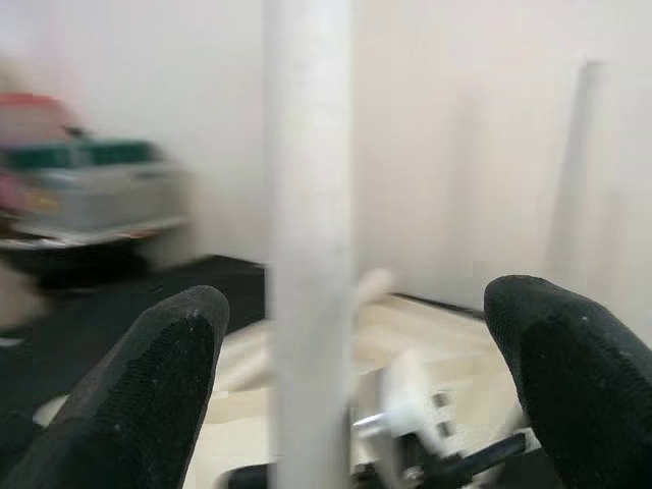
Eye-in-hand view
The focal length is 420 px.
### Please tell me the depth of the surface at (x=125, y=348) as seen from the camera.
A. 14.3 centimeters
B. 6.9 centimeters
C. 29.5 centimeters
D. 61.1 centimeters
B

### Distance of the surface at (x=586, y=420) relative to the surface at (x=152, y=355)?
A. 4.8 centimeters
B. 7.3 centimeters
B

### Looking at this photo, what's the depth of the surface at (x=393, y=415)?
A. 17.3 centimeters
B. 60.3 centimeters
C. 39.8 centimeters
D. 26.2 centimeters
A

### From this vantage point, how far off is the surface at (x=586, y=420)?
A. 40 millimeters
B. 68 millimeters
B

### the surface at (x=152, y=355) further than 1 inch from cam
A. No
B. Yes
B

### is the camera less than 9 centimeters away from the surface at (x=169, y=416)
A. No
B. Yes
B

